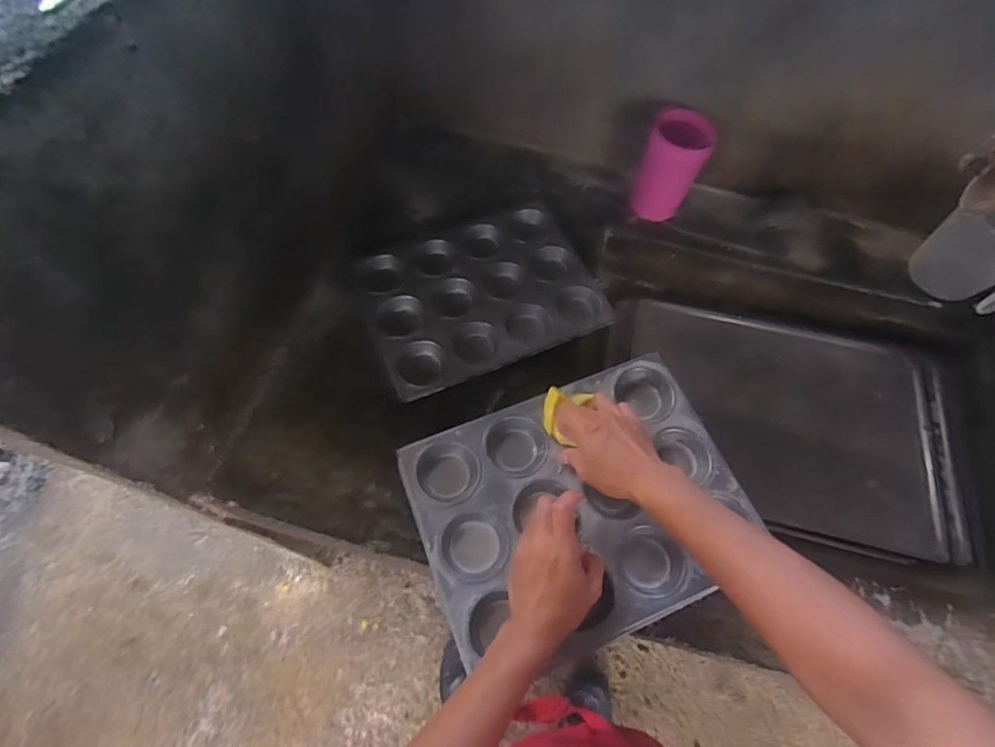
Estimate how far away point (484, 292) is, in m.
0.696
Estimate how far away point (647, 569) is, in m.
0.492
